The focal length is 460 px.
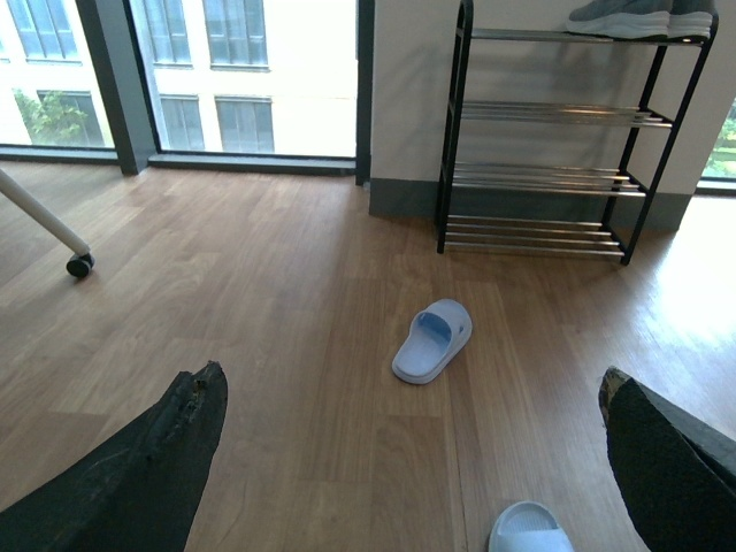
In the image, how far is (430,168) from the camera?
1277 millimetres

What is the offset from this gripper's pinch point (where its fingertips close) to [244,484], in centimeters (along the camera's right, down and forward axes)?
(-17.9, 25.8, 52.8)

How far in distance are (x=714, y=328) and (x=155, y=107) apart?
73.70 inches

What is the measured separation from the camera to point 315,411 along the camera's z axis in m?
0.742

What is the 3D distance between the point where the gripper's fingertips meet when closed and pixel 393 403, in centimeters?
68.1

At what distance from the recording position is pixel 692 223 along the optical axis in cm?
135.3

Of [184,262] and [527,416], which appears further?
[184,262]

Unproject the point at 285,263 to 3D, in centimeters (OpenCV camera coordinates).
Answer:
(-19.9, -4.5, 112.2)

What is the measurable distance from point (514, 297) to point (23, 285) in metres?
1.101

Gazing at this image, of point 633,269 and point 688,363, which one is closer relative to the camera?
point 688,363

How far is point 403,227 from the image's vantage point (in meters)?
1.308

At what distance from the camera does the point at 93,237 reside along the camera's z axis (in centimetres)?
123.1

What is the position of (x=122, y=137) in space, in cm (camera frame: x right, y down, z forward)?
(-88.6, -52.5, 164.8)

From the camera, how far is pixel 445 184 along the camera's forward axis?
1.225 metres

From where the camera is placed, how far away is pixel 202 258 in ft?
3.754

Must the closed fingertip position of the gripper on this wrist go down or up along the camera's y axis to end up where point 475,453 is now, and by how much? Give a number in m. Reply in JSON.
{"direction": "down", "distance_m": 0.233}

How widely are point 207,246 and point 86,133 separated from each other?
1105 mm

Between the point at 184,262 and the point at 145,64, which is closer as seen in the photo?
the point at 184,262

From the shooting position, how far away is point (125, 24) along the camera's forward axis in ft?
5.084

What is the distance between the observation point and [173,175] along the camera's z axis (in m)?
1.648

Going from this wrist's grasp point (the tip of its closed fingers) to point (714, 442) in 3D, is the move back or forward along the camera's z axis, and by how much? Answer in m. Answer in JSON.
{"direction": "back", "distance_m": 0.027}

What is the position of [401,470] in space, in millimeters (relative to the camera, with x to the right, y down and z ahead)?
(49, 270, 655)

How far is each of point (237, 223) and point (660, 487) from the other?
1.321 metres

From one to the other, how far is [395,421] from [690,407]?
0.495 meters

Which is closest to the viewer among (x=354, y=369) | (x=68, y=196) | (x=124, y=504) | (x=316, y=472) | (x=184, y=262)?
(x=124, y=504)

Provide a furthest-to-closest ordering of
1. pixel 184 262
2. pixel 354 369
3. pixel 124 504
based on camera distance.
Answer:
1. pixel 184 262
2. pixel 354 369
3. pixel 124 504

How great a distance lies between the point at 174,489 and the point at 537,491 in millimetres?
663
